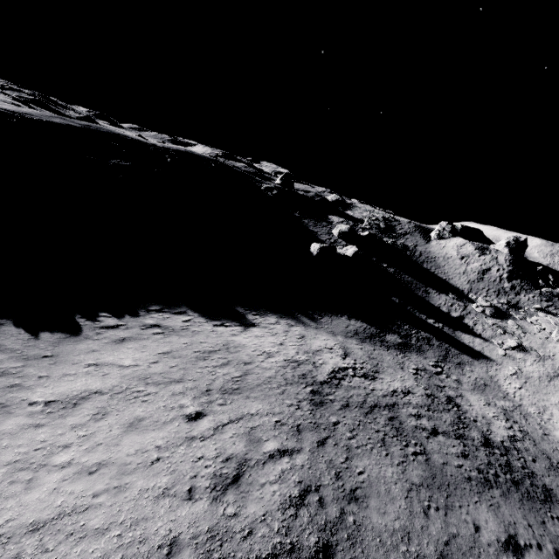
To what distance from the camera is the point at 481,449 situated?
14.8 metres

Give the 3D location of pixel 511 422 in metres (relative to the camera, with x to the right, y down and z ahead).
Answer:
(15.71, 9.68, 18.94)

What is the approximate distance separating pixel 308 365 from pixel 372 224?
34.2m

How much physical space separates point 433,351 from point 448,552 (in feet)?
61.2

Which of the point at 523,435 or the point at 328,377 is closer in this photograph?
the point at 328,377

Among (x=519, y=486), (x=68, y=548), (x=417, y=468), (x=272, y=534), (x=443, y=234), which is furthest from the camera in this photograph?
(x=443, y=234)

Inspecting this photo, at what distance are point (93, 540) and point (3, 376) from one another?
22.5ft

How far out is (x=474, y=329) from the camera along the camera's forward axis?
29.9 m

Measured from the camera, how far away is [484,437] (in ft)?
52.6

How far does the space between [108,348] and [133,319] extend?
107 inches

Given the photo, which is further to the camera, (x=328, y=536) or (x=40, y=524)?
(x=328, y=536)

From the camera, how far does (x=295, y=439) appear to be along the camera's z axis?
11.0 metres

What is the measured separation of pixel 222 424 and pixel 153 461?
2.63 m

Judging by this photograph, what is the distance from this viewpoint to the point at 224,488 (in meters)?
8.48

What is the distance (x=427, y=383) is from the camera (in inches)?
786

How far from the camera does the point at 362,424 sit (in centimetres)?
1309

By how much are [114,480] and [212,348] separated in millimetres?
7479

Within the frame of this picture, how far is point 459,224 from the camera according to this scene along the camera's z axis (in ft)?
151

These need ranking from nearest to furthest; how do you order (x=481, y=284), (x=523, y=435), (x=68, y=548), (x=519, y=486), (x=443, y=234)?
(x=68, y=548), (x=519, y=486), (x=523, y=435), (x=481, y=284), (x=443, y=234)

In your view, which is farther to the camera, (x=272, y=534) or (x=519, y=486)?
(x=519, y=486)

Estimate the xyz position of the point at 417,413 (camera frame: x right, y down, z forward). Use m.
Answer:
(7.79, 7.54, 15.72)

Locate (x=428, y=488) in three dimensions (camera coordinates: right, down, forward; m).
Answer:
(5.85, 8.22, 10.98)

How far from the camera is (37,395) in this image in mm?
9656
